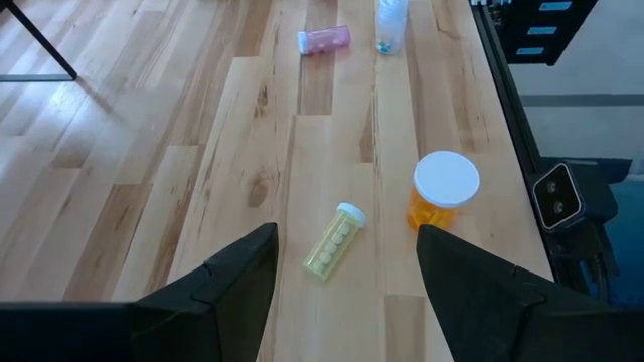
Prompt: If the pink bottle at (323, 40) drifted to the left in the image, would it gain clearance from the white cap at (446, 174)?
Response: yes

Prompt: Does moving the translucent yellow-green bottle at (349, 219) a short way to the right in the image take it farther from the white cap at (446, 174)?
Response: no

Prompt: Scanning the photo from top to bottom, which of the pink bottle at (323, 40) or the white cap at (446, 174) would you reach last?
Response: the white cap

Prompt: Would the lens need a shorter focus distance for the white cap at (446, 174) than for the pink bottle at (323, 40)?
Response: yes

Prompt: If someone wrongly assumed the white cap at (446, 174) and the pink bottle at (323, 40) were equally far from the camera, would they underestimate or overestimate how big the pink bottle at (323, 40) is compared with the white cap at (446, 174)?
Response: underestimate

